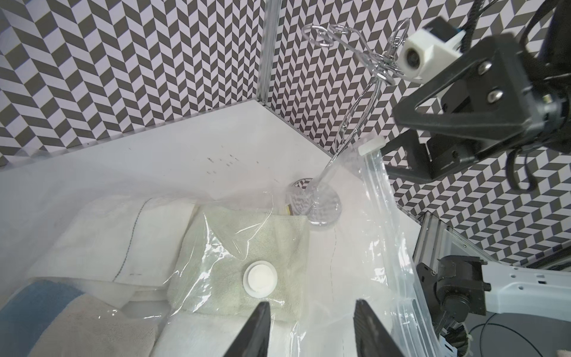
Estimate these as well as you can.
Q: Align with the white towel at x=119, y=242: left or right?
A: left
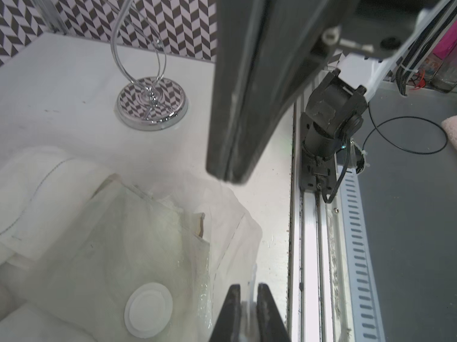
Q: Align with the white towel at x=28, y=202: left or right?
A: left
